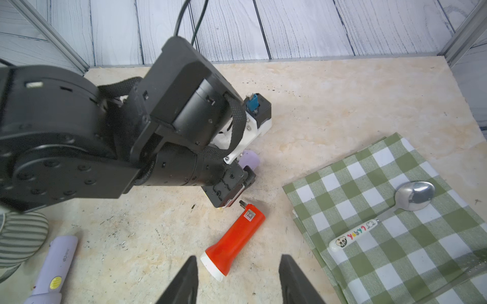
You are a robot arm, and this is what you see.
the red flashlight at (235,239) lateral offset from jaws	0.010 m left
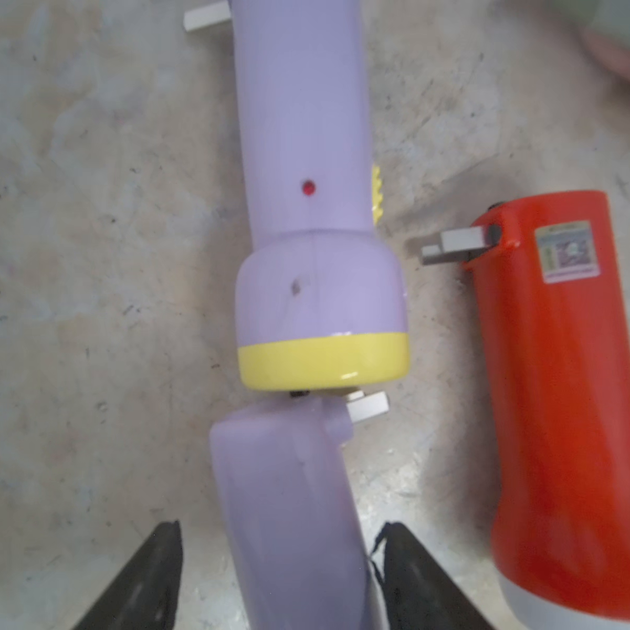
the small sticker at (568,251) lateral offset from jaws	0.081 m right
